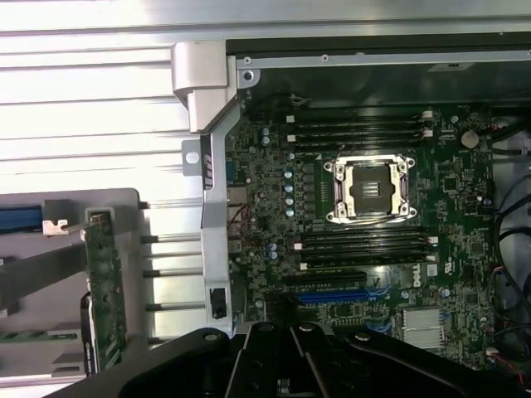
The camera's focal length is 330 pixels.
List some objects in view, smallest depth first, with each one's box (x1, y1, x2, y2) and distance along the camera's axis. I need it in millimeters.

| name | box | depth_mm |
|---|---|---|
| green circuit board | [84, 211, 126, 371] | 314 |
| green circuit board | [0, 331, 77, 344] | 353 |
| silver heatsink | [402, 308, 444, 349] | 365 |
| green circuit board | [227, 105, 494, 368] | 366 |

